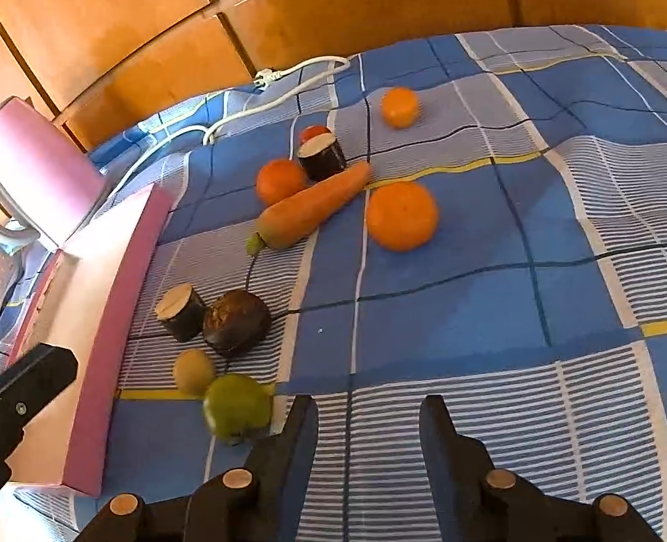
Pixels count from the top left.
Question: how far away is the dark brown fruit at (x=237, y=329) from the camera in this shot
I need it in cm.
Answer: 19.9 centimetres

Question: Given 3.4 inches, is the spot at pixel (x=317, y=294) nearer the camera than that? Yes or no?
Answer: No

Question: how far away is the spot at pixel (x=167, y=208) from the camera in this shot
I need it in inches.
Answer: 14.2 inches

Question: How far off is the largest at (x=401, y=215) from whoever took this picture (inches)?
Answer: 7.9 inches

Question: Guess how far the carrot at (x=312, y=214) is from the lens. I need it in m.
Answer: 0.250 metres

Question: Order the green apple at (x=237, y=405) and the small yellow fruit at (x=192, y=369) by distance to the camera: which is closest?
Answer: The green apple

